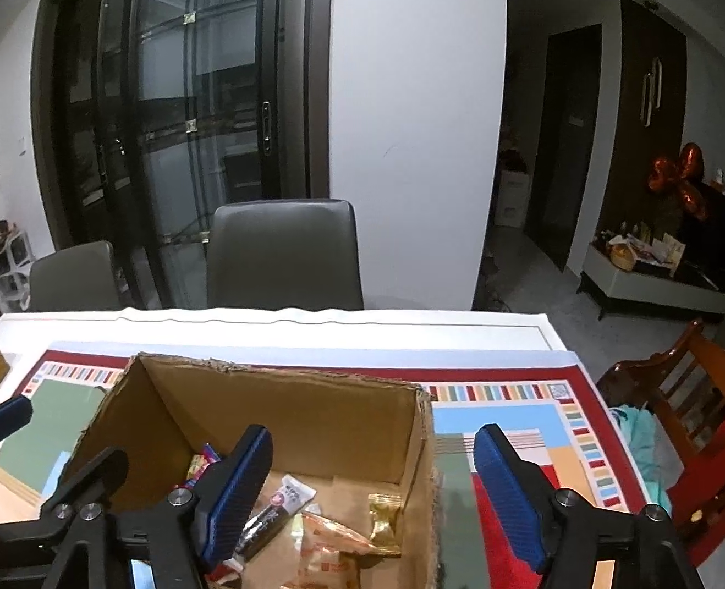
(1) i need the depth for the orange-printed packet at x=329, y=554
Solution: About 190 millimeters
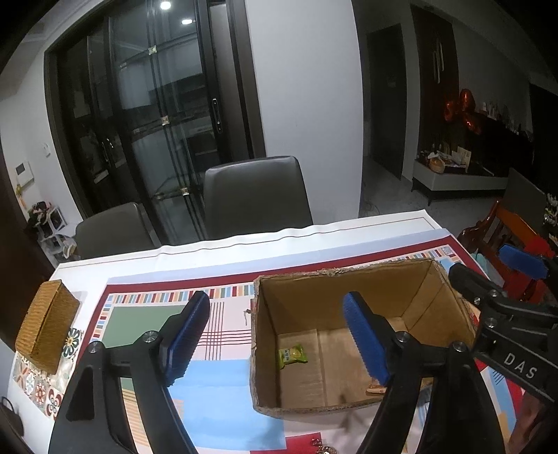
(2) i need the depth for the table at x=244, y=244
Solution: About 541 millimeters
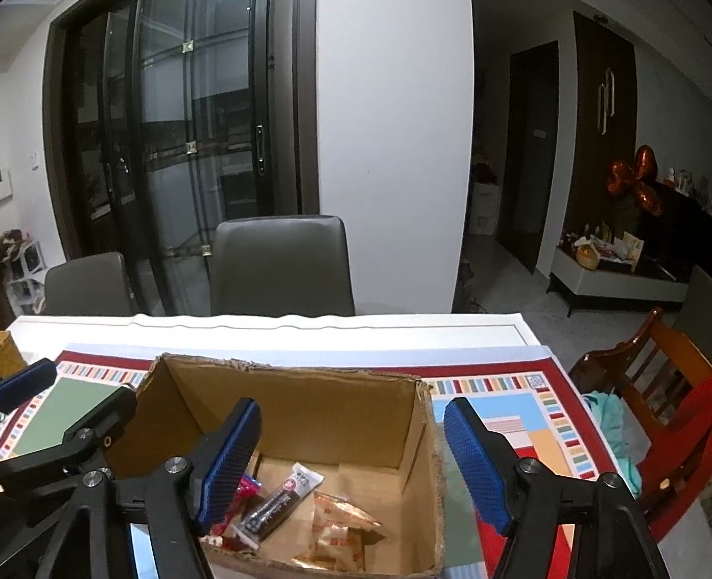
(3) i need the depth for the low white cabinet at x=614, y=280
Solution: About 1711 millimeters
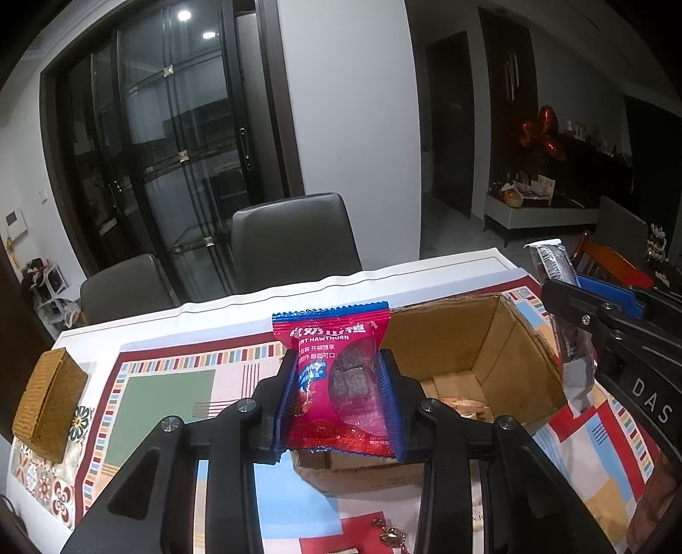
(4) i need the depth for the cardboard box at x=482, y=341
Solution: About 298 millimeters
